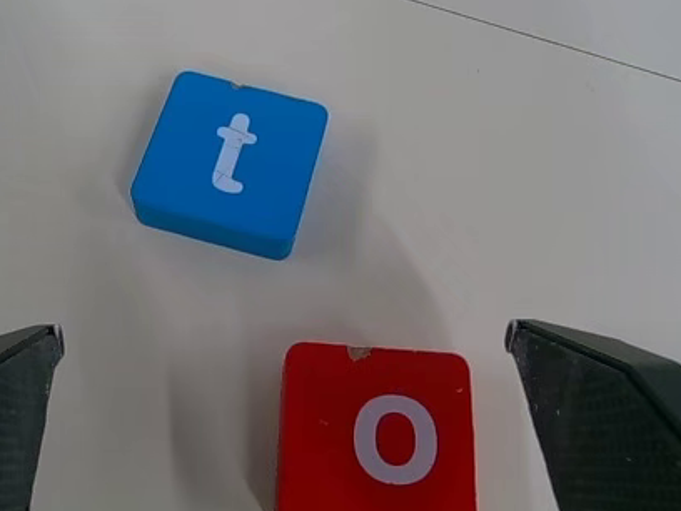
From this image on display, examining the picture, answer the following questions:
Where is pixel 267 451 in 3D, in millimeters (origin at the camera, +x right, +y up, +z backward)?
(-13, -35, -117)

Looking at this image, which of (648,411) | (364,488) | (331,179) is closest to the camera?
(648,411)

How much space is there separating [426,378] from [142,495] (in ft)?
0.175

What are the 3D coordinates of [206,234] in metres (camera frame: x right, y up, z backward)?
(-0.026, 0.004, -0.126)

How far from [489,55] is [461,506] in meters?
0.110

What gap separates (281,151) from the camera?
0.425 feet

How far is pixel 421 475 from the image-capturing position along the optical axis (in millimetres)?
103

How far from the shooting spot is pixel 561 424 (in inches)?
3.59

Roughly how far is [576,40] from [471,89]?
1.31 inches

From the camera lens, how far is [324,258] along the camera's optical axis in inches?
5.38

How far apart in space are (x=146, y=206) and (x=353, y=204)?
0.044m

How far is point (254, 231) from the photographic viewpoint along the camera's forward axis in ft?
0.401

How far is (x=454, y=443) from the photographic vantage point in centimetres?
10.6

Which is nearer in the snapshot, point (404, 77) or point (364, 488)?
point (364, 488)

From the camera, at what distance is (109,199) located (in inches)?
5.33

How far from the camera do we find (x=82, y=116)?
5.65 inches

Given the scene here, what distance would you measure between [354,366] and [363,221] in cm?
4.2

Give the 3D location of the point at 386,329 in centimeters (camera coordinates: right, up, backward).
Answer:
(0.9, -1.5, -13.2)

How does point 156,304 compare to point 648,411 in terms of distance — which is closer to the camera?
point 648,411

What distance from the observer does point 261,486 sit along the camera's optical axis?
114mm

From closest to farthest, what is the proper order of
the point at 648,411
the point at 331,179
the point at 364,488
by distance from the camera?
the point at 648,411
the point at 364,488
the point at 331,179

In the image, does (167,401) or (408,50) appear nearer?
(167,401)

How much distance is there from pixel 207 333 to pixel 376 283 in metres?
0.036
